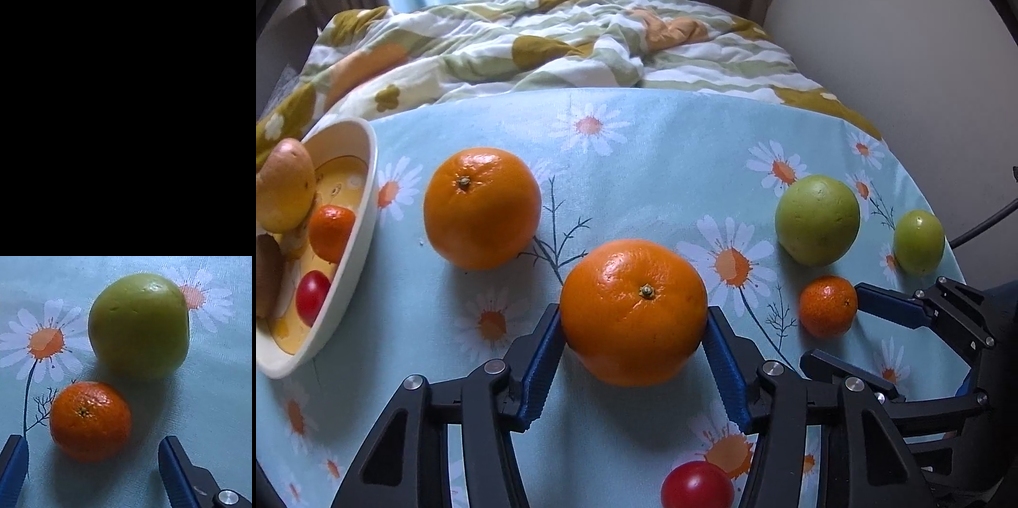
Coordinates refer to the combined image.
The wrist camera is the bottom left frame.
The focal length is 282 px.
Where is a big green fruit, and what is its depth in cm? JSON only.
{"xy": [138, 327], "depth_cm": 11.1}
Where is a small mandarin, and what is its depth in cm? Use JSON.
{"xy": [90, 420], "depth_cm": 11.0}
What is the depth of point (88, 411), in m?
0.111
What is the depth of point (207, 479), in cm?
8.6
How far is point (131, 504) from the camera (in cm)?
11.9
